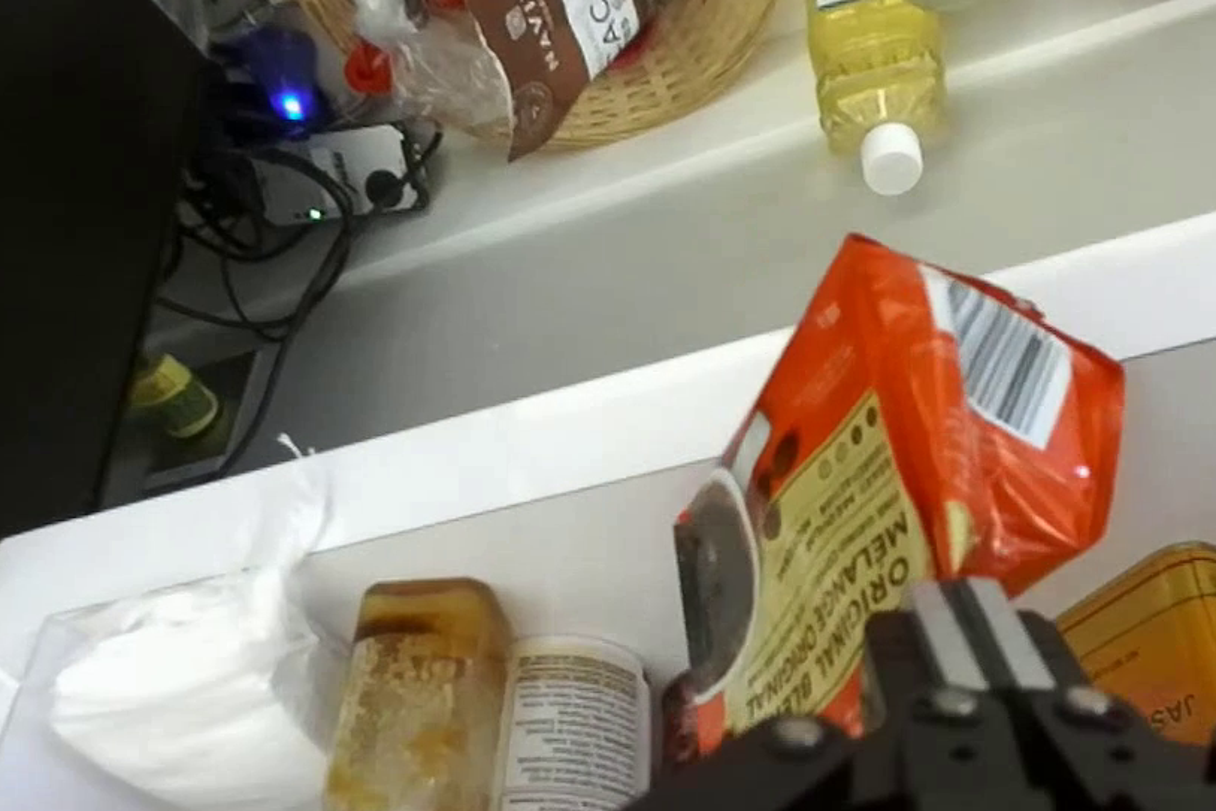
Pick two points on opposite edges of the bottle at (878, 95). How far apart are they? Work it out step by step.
True size ≈ 6.6 cm
Endpoints: (817, 99), (945, 92)
Size in pixels = √((945 − 817)² + (99 − 92)²) = 128 px
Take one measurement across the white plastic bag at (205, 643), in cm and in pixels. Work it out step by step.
True size ≈ 8.3 cm
Endpoints: (67, 628), (343, 658)
Size in pixels = √((343 − 67)² + (658 − 628)²) = 278 px
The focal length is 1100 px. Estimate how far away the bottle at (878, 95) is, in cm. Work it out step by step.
Distance from the camera = focal length × true size / size in pixels = 1100 × 6.6 / 128 = 56.7 cm
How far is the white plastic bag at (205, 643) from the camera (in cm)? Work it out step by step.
Distance from the camera = focal length × true size / size in pixels = 1100 × 8.3 / 278 = 32.8 cm
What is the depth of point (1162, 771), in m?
0.116
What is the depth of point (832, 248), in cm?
60.0
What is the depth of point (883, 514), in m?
0.186
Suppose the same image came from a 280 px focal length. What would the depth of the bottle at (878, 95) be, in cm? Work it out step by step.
Distance from the camera = focal length × true size / size in pixels = 280 × 6.6 / 128 = 14.4 cm
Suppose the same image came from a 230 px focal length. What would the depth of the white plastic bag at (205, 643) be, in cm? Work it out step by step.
Distance from the camera = focal length × true size / size in pixels = 230 × 8.3 / 278 = 6.9 cm
